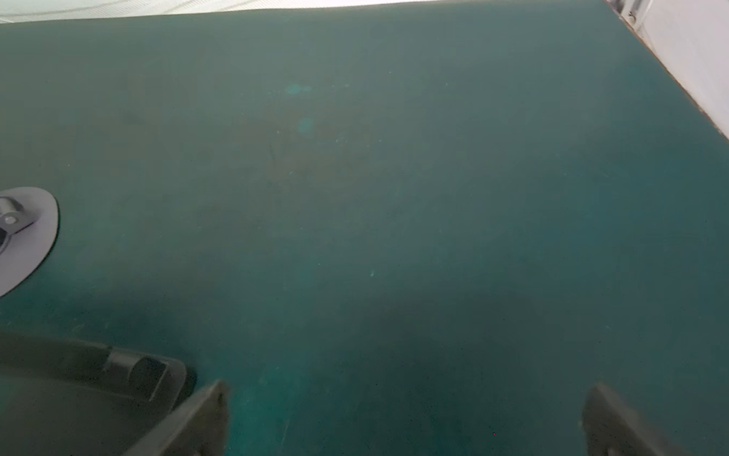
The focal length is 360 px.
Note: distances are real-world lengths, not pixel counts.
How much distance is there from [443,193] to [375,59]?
15.1 cm

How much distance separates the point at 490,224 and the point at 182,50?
313mm

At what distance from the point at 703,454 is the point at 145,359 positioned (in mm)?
232

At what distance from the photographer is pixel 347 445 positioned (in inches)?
6.34

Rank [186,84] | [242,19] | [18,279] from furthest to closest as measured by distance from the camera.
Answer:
[242,19] > [186,84] > [18,279]

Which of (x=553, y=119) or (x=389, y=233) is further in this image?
(x=553, y=119)

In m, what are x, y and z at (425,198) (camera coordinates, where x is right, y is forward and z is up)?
(0.040, 0.224, 0.018)

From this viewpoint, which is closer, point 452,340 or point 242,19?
point 452,340

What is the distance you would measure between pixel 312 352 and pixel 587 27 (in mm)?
352

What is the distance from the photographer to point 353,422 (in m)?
0.165

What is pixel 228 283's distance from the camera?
0.681 feet

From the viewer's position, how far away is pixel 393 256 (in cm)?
20.5

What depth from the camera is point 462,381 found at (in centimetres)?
16.8

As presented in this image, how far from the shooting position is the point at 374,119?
0.268 metres

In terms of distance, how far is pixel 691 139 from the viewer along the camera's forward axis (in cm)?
22.6

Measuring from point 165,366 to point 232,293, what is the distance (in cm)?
4.1

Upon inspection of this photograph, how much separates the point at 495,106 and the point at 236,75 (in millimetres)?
216

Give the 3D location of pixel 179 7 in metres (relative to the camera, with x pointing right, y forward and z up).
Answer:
(-0.194, 0.393, 0.220)

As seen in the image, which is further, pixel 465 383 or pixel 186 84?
pixel 186 84

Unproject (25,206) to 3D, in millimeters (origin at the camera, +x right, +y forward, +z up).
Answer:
(-208, 251, 14)

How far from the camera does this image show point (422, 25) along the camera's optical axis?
333 mm

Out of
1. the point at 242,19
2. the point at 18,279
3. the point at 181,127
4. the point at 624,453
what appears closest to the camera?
the point at 624,453

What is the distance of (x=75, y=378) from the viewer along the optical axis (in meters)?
0.157
